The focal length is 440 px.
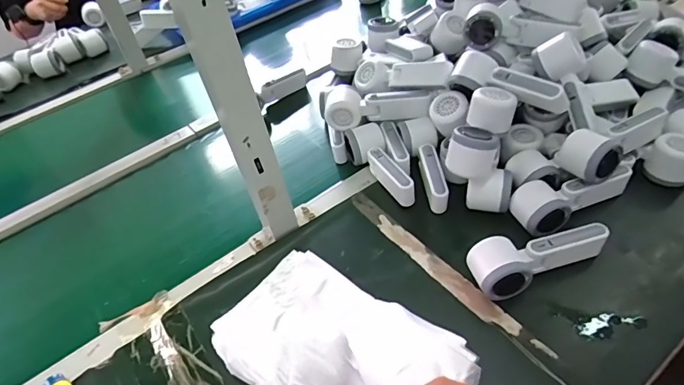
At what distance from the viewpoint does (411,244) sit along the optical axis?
1.953ft

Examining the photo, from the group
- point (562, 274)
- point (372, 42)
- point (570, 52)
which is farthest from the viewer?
point (372, 42)

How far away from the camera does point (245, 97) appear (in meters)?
0.472

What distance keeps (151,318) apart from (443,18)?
2.070 feet

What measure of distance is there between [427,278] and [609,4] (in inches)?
27.55

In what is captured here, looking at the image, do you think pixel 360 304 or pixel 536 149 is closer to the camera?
pixel 360 304

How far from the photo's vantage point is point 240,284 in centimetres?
58.3

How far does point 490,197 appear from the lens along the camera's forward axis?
594 millimetres

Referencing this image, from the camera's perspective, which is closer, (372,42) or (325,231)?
(325,231)

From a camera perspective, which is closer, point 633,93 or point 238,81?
point 238,81

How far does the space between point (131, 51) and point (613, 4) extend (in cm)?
103.2

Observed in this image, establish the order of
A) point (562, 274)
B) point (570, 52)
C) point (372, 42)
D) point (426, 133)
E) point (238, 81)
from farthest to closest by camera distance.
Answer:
point (372, 42) > point (426, 133) > point (570, 52) > point (562, 274) > point (238, 81)

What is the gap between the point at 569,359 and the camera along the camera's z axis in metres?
0.470

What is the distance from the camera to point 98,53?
1.144 metres

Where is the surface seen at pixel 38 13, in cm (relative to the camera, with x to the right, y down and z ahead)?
(-87.2, -51.3, 127.7)

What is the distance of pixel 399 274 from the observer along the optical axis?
1.864ft

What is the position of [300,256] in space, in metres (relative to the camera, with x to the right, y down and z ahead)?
(-0.049, 0.077, 0.533)

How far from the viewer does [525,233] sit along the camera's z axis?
0.583 metres

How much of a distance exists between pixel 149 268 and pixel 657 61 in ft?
2.616

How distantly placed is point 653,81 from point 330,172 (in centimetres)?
51.4

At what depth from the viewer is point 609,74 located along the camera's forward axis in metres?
0.696

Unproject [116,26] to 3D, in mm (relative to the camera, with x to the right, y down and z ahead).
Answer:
(-505, -371, 998)

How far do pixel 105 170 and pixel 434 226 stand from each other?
23.30 inches
